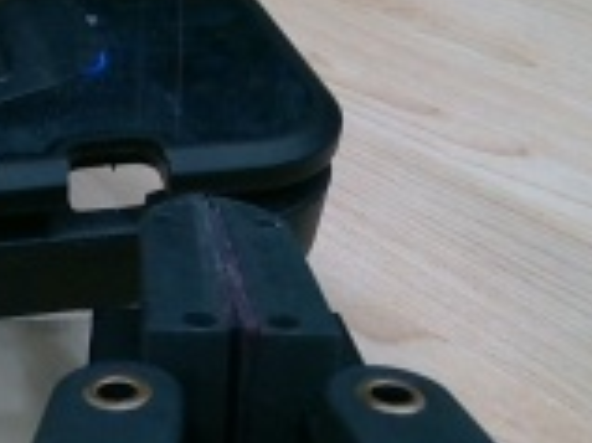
<question>Which lies at the greater depth: the point at 444,232 or the point at 206,389? Reply in plain English.</question>
<answer>The point at 444,232, it's more distant.</answer>
<question>Is the point at 53,94 less than 300 mm from the camera? Reply YES or NO.</question>
<answer>YES.</answer>
<question>Need depth of the point at 16,128 from the camera. Reply in plain English.</question>
<answer>115 mm from the camera.</answer>
<question>What distance is the point at 251,403 from the camera at? Reply in plain English.</question>
<answer>It's about 78 mm away.</answer>
<question>Guess how far the point at 288,310 is from the lens. Reply in plain English.</question>
<answer>I'd estimate 80 mm.</answer>
<question>How far off is the point at 422,128 from whoever took this picture? Reply in plain English.</question>
<answer>The point at 422,128 sits about 290 mm away.</answer>
